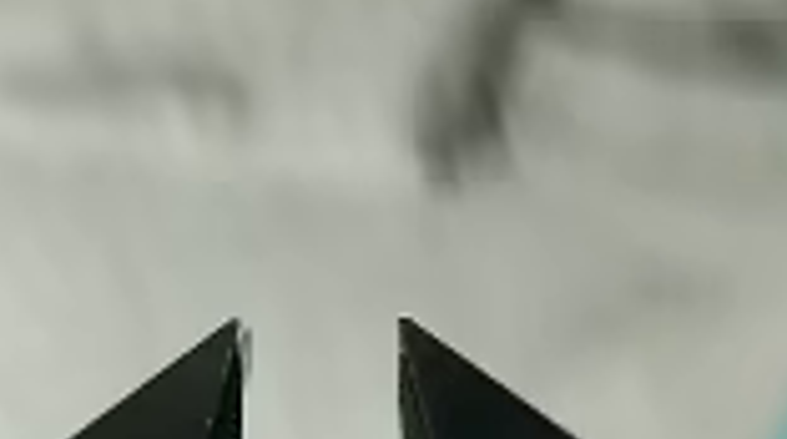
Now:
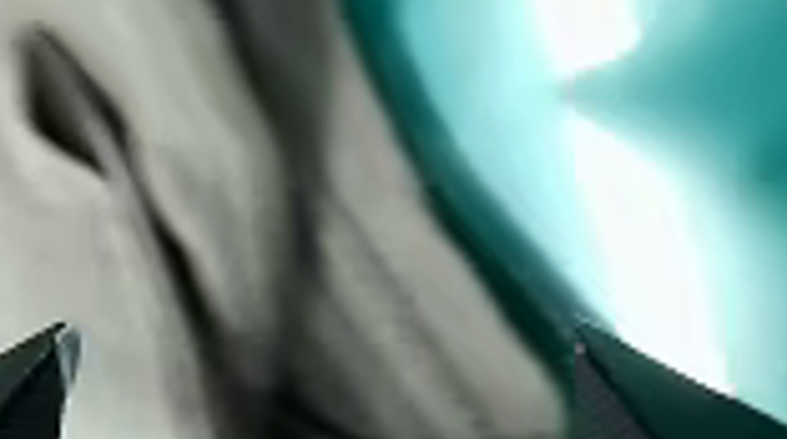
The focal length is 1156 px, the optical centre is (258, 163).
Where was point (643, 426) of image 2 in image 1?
on the gripper
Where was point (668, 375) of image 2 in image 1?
on the gripper
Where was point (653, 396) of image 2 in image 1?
on the gripper
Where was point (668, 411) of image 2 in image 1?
on the gripper
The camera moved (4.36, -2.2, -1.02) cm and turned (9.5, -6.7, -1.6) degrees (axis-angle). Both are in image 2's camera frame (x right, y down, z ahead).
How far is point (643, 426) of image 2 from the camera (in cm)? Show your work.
In image 1: it moves with the camera, so can't triangulate
Depth by eye ≈ 15.8 cm
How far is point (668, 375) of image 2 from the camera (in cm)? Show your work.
In image 1: it moves with the camera, so can't triangulate
Depth by eye ≈ 16.8 cm
